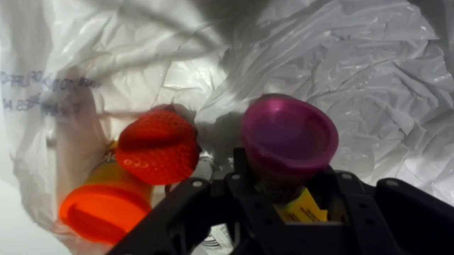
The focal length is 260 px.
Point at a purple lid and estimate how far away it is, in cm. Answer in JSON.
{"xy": [289, 132], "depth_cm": 14.7}
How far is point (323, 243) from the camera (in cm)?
8.7
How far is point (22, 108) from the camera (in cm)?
11.7
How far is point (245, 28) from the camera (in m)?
0.137
